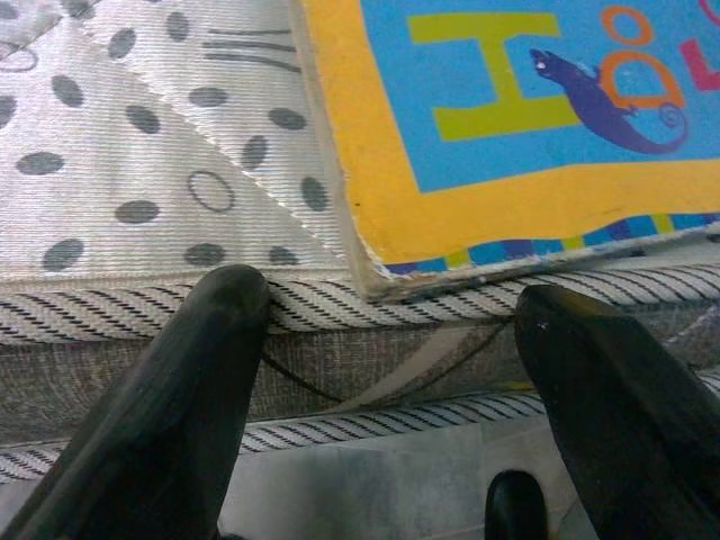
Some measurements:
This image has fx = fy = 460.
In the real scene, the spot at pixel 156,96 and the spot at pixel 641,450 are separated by 12.0 centimetres, point to point.
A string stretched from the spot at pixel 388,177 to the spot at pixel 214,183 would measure 4.1 centimetres.
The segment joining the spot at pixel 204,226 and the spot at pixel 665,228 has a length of 10.7 centimetres.
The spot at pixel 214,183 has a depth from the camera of 10.7 centimetres.
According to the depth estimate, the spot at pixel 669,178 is 11.2 centimetres from the camera.
